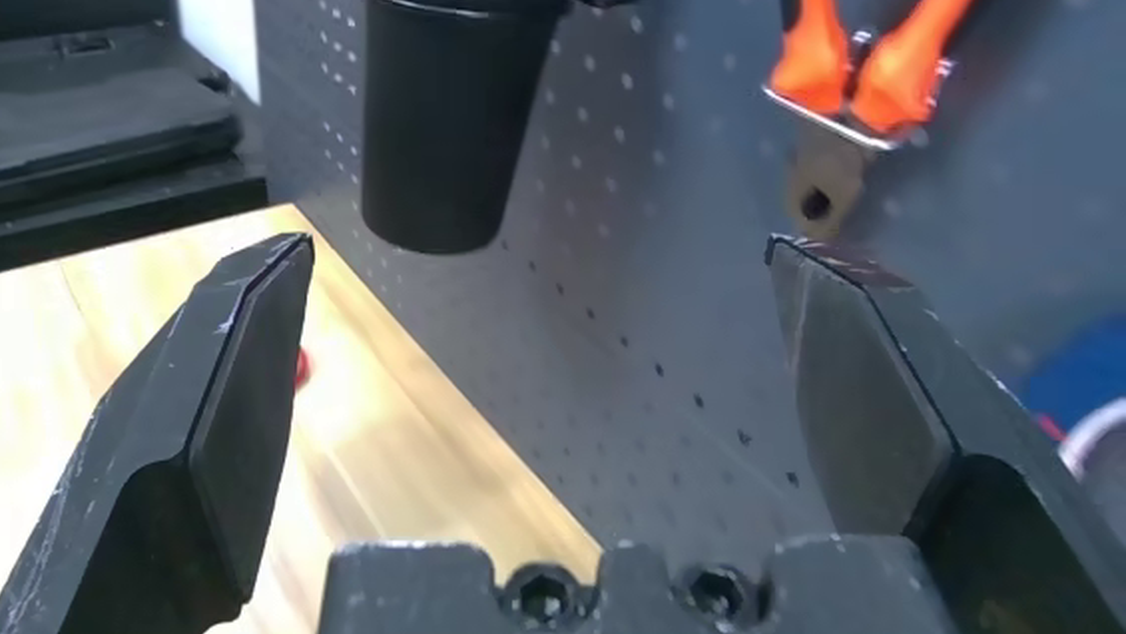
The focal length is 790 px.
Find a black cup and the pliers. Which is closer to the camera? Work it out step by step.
Black cup: pixel (459, 36), depth ≈ 27.4 cm
Pliers: pixel (867, 88), depth ≈ 22.3 cm
Depths: 22.3 < 27.4
Closer: pliers
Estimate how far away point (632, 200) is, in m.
0.349
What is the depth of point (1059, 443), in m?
0.211
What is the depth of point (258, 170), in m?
1.020
